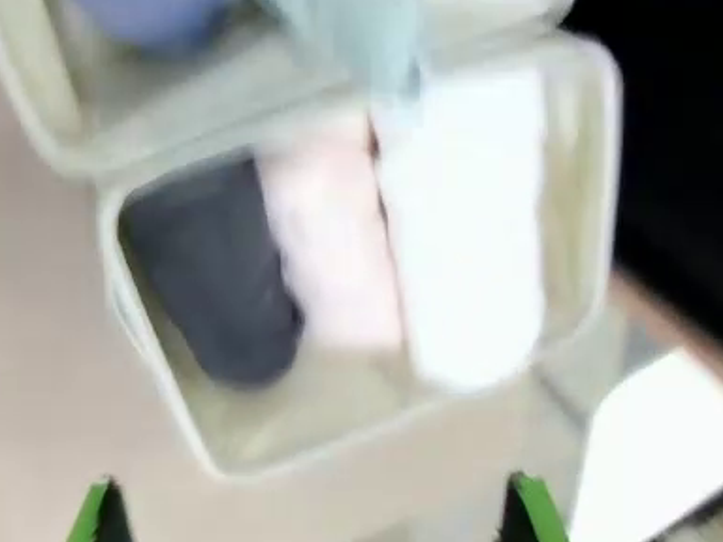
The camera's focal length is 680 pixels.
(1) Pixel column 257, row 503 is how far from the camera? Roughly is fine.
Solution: ~627 millimeters
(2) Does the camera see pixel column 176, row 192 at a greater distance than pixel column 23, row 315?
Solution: Nope
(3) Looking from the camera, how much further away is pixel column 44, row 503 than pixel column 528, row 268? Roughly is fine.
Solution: ~124 millimeters
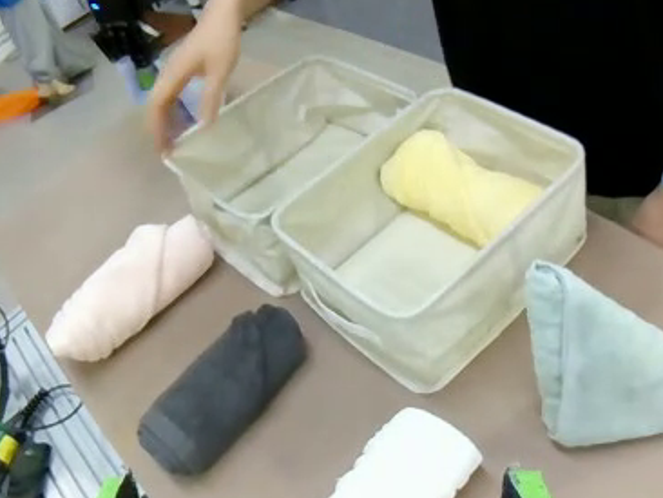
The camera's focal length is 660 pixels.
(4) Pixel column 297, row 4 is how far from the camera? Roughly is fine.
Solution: ~3218 millimeters
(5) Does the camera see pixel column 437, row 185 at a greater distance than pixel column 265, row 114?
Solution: Nope
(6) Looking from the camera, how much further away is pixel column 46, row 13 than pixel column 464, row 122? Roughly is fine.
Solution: ~2247 millimeters
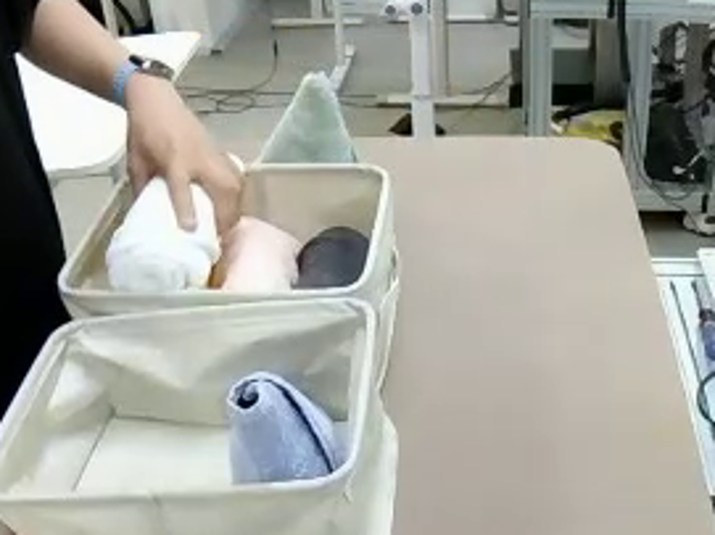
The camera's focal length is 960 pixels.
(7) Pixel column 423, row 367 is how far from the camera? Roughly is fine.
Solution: ~893 millimeters
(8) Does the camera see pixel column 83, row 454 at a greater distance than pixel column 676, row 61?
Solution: Nope
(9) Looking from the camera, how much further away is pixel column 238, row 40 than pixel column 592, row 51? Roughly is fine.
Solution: ~1429 millimeters
